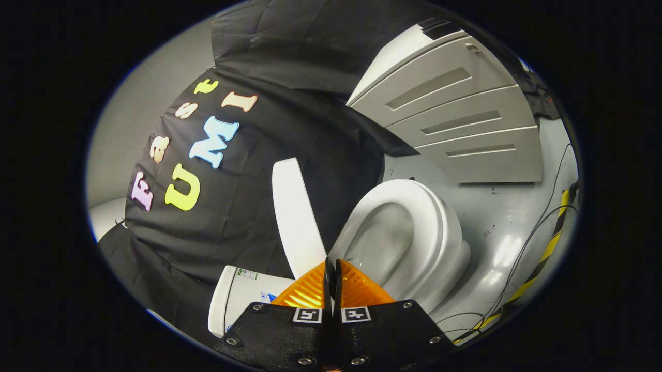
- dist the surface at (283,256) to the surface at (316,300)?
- 40.3 in
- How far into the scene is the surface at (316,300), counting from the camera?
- 3.3 in
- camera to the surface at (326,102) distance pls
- 40.8 in
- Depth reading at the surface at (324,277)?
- 4.4 in
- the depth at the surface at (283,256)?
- 38.1 in
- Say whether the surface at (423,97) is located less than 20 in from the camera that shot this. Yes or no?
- Yes
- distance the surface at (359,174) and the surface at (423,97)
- 36.9 in
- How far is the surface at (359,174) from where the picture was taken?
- 47.1 in
